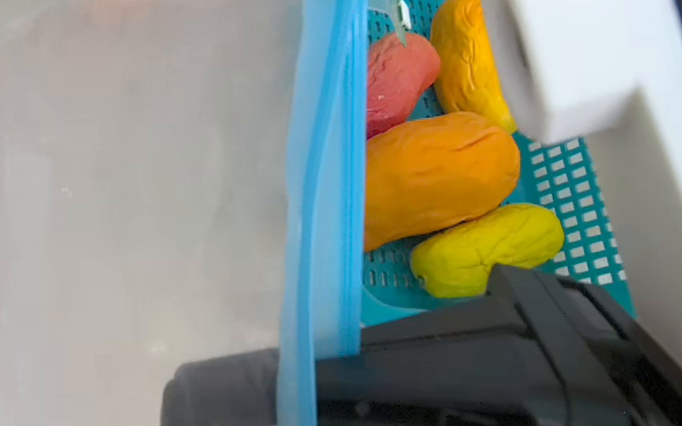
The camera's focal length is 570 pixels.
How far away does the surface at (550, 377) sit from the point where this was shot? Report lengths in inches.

4.3 inches.

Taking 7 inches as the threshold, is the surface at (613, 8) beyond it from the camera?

nope

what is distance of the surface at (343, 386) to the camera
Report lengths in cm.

I'd estimate 11.2 centimetres.

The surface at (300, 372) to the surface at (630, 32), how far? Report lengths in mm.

72 millimetres

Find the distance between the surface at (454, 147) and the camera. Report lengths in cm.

About 37.0 centimetres from the camera.

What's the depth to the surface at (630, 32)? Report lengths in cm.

About 8.5 centimetres.

